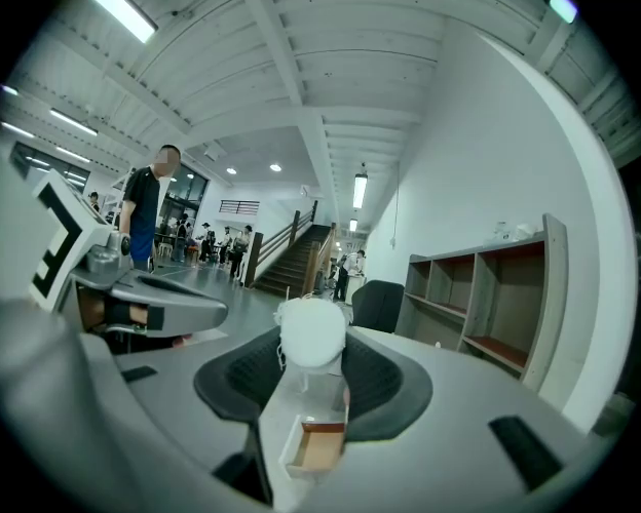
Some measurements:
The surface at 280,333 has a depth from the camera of 8.2 cm.
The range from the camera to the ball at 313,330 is 8.2 cm.
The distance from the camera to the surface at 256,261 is 337.3 cm.
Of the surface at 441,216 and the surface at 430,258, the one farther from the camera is the surface at 441,216.
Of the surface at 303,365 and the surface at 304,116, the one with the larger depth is the surface at 304,116.
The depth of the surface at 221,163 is 505.8 cm.
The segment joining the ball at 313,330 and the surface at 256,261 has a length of 360.2 cm.
